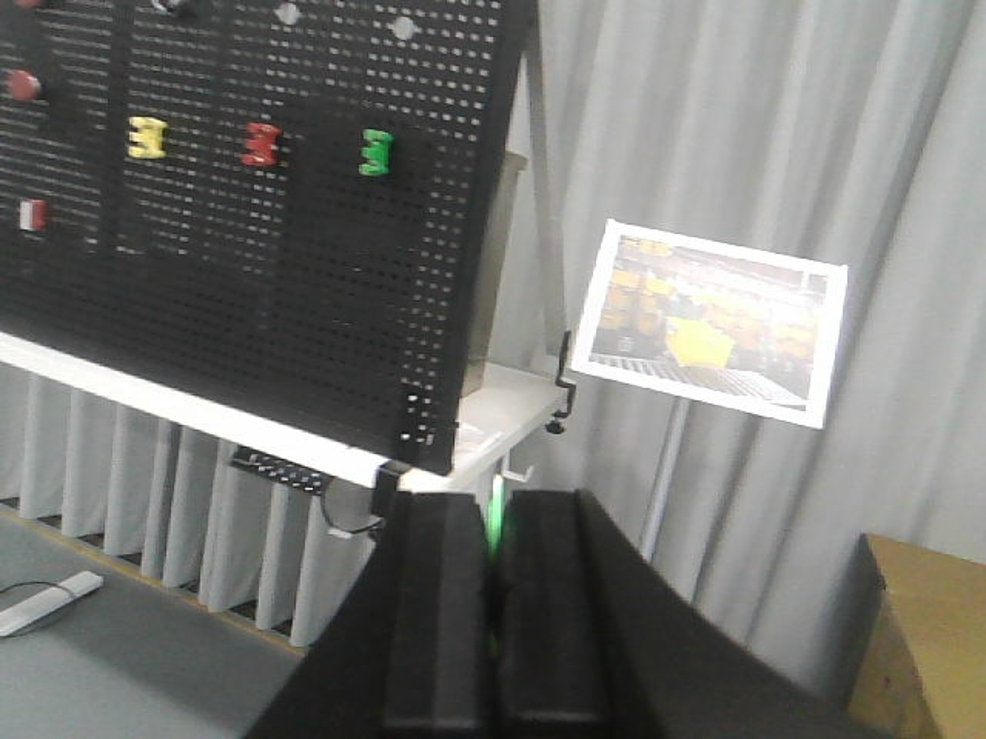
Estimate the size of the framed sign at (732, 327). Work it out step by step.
Actual size ~ 29.4 cm
Edge pixels: (587, 299), (835, 348)
Size in pixels = sqrt((835 - 587)**2 + (348 - 299)**2) = 253 px
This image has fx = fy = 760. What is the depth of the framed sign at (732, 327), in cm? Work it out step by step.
Distance from the camera = focal length * actual size / size in pixels = 760 * 29.4 / 253 = 88.3 cm
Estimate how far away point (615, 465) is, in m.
1.445
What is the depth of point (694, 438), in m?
1.388
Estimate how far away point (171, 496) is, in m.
1.848
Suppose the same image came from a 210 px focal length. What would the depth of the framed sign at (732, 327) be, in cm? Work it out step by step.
Distance from the camera = focal length * actual size / size in pixels = 210 * 29.4 / 253 = 24.4 cm
